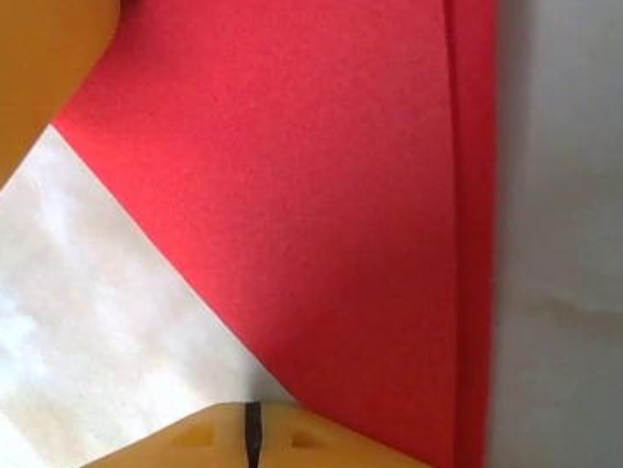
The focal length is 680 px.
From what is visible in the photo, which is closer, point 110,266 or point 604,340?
point 604,340

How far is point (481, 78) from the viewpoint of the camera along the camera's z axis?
0.198 ft

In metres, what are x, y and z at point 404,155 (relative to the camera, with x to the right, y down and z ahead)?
(0.009, -0.008, 0.067)

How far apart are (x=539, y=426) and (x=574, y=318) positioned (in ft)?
0.047

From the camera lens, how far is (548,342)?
69mm

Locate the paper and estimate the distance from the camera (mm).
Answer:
[287, 110], 71 mm

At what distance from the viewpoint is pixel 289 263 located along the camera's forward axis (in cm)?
8.0

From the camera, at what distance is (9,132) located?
6.4 cm

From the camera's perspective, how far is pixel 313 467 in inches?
2.95

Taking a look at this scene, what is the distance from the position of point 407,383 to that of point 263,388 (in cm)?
2.3

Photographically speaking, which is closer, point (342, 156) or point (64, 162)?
point (342, 156)

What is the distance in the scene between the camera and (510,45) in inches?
2.29

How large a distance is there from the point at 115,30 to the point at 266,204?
0.026m

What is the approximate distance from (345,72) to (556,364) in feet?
0.117

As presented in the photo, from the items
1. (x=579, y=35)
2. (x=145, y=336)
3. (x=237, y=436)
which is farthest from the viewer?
(x=145, y=336)

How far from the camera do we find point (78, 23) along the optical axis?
0.066 metres

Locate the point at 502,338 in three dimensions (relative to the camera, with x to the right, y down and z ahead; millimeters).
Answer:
(19, 11, 72)

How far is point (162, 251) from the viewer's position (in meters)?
0.091
